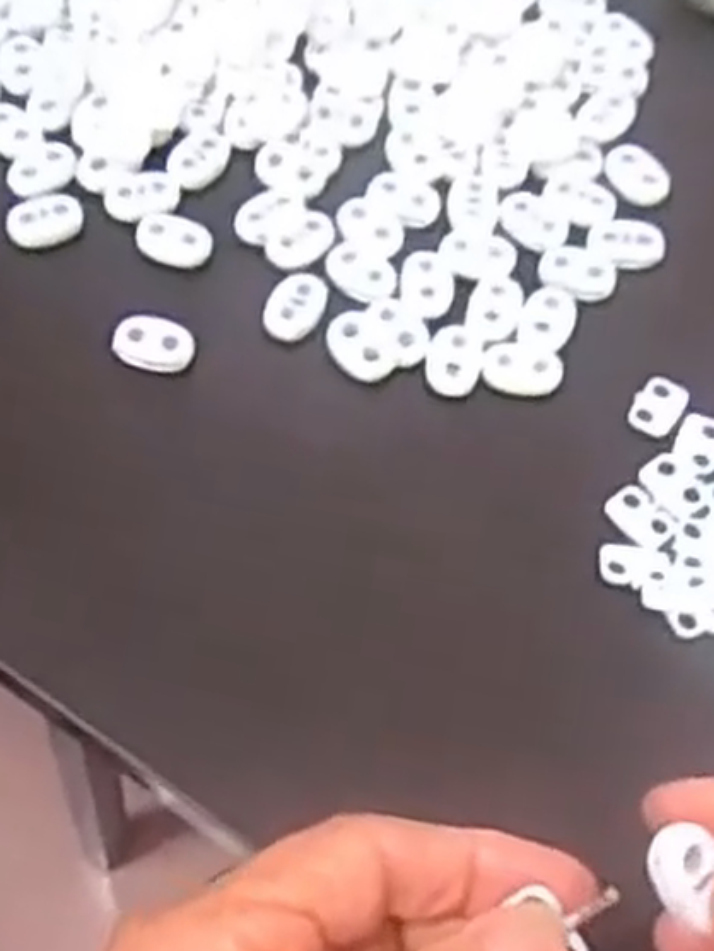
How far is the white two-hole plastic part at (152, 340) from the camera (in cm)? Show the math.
Edges: (109, 344), (196, 344)
True size ~ 2.5 cm
Size in pixels = 196 - 109 = 87 px
Focal length ~ 1290 px
Depth = focal length * true size / size in pixels = 1290 * 2.5 / 87 = 37.1 cm
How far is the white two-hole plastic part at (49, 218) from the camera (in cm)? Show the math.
Edges: (5, 221), (84, 221)
True size ~ 2.3 cm
Size in pixels = 84 - 5 = 79 px
Depth = focal length * true size / size in pixels = 1290 * 2.3 / 79 = 37.6 cm
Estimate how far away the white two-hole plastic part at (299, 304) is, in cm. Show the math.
Edges: (294, 273), (294, 343)
True size ~ 2.0 cm
Size in pixels = 343 - 273 = 70 px
Depth = focal length * true size / size in pixels = 1290 * 2.0 / 70 = 36.9 cm
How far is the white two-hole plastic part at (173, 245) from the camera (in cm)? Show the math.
Edges: (135, 230), (212, 253)
True size ~ 2.4 cm
Size in pixels = sqrt((212 - 135)**2 + (253 - 230)**2) = 80 px
Depth = focal length * true size / size in pixels = 1290 * 2.4 / 80 = 38.7 cm
